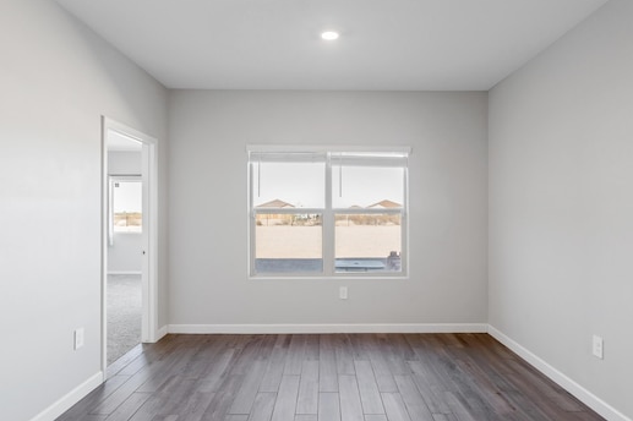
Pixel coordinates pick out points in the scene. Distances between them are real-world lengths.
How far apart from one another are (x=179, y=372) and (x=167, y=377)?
0.35 ft

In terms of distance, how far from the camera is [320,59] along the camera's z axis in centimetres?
341

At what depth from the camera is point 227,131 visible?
4300mm

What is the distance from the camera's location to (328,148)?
4.29 metres

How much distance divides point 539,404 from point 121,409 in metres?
2.78

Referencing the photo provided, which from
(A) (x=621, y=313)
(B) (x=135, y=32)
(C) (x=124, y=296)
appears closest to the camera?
(A) (x=621, y=313)

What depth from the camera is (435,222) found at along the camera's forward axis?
428 centimetres

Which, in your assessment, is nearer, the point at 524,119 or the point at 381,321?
the point at 524,119

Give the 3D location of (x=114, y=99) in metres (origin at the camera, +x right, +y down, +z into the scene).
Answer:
(-1.61, -0.88, 3.26)

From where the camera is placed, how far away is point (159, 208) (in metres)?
4.10

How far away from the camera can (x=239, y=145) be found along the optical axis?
4.30 metres

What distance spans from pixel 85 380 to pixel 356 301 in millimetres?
2504

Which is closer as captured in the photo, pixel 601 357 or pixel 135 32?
pixel 601 357

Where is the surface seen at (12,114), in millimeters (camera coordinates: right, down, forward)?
(-1643, -521, 2237)

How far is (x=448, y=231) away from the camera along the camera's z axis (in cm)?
427

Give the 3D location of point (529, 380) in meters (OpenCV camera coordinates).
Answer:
(1.66, 1.32, 3.03)

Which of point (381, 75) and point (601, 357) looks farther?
point (381, 75)

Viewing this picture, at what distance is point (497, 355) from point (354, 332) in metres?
1.42

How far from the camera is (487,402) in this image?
106 inches

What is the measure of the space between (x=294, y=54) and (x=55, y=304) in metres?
2.48

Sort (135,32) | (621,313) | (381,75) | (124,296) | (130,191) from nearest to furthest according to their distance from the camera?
(621,313) < (135,32) < (381,75) < (124,296) < (130,191)

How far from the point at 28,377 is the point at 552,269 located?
3.61m

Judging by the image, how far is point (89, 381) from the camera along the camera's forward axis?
2.92 metres
